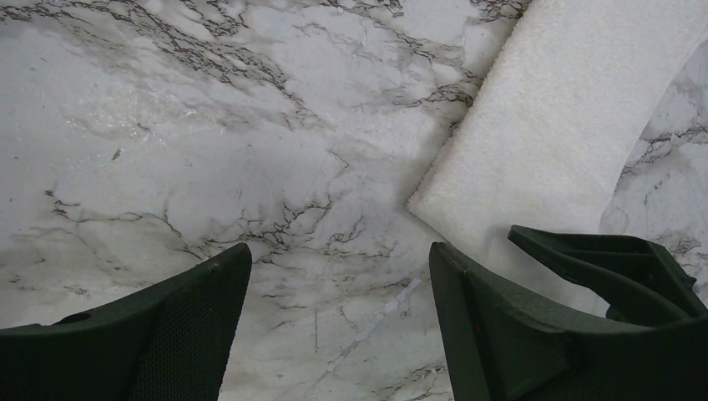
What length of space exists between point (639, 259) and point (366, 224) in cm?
16.4

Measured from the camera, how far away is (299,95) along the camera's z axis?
216mm

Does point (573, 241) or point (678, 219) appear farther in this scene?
point (678, 219)

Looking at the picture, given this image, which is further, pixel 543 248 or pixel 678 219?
pixel 678 219

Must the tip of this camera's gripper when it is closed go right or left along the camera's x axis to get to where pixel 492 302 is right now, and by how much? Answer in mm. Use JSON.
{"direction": "right", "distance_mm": 39}

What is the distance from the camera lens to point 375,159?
0.238 m

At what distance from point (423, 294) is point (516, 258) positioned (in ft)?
0.260

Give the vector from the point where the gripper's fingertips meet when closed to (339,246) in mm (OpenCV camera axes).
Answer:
(-5, 8, 88)

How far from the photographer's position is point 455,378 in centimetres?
11.6

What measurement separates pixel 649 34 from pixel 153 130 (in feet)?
1.275

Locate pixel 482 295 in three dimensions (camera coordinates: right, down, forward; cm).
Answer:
(3.2, 2.3, 9.2)

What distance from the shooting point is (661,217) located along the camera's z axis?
35.1cm

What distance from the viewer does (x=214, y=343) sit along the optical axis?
0.361 feet

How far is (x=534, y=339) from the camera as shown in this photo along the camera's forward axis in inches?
2.56

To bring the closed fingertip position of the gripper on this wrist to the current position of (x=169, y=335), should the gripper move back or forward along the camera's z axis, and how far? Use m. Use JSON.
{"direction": "back", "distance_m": 0.065}

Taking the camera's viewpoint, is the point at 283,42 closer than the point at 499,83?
Yes

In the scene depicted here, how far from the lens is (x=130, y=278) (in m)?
0.197

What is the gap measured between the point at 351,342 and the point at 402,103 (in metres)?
0.166

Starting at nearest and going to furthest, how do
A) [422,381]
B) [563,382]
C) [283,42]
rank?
[563,382], [283,42], [422,381]

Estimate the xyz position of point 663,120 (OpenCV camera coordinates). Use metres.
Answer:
(0.285, -0.078, 0.333)

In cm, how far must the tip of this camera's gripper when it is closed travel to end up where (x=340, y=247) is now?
8.9

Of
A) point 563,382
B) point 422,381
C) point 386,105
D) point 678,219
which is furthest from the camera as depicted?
point 678,219

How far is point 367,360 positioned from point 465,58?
0.224m

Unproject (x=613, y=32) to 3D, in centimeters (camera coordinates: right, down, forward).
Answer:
(20.8, -14.0, 29.1)

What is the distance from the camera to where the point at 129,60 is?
0.184 metres

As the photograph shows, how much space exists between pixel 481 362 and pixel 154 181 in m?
0.183

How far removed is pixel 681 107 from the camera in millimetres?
339
